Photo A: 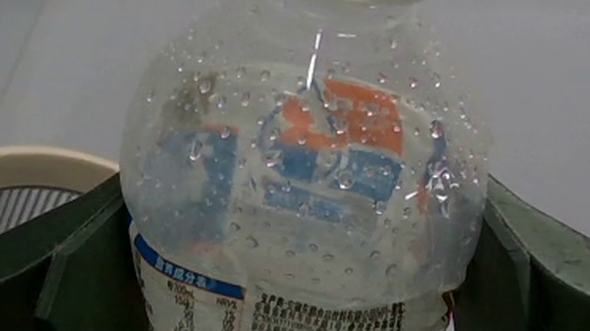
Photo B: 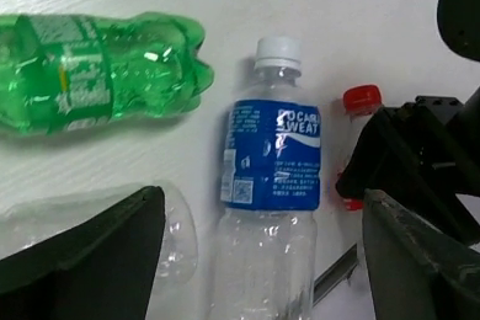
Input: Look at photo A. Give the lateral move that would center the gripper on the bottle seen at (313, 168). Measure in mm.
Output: 3 to the right
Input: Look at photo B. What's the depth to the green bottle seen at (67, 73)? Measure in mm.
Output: 231
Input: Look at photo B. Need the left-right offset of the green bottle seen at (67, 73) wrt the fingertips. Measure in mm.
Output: 97 to the left
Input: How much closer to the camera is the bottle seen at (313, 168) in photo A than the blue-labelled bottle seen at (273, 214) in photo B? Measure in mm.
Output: 217
